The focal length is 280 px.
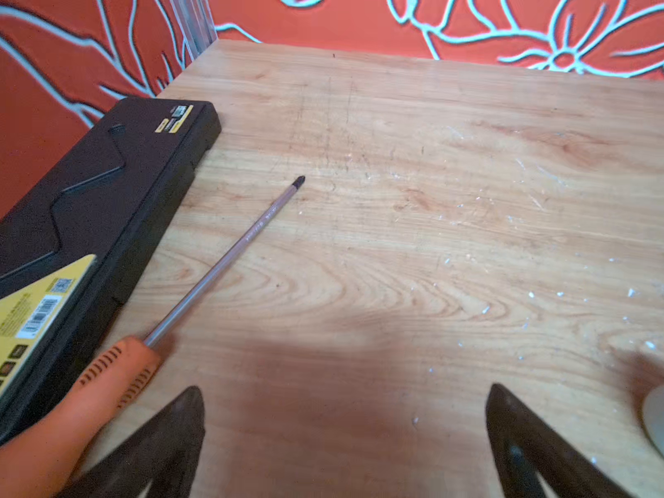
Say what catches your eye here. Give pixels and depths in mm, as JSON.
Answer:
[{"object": "orange-handled screwdriver", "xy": [112, 379], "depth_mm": 133}, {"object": "black case", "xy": [68, 206], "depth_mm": 194}]

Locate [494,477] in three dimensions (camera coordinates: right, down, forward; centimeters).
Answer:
(7.3, 9.6, 12.6)

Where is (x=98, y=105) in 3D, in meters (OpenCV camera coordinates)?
(-0.243, -0.140, 0.297)

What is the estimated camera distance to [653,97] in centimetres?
30.0

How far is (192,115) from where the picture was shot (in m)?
0.248

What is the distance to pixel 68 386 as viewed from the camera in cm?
14.5

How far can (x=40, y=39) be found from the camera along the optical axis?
24.4 cm

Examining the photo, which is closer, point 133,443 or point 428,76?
point 133,443

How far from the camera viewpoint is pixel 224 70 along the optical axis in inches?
14.21

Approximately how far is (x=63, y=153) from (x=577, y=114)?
514mm

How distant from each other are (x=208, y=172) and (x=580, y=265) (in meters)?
0.292

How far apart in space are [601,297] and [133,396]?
0.271m

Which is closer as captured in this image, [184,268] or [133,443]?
[133,443]

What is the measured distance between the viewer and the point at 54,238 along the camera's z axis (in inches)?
7.02

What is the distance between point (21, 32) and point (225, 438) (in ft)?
1.090

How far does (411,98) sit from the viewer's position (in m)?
0.309

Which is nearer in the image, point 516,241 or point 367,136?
point 516,241

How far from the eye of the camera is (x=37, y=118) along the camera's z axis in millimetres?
249
